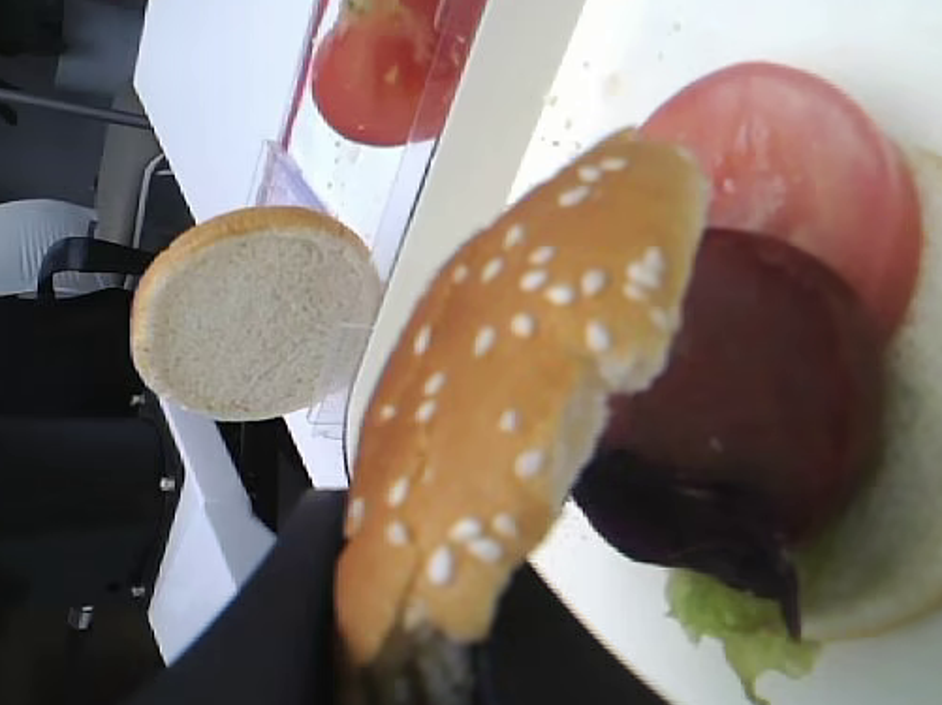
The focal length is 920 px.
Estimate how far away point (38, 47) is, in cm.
283.7
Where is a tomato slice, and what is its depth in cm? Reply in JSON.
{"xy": [788, 170], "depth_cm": 15.5}
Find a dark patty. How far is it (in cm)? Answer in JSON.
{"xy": [760, 382], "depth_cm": 14.8}
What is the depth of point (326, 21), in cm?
40.3
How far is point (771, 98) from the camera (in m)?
0.158
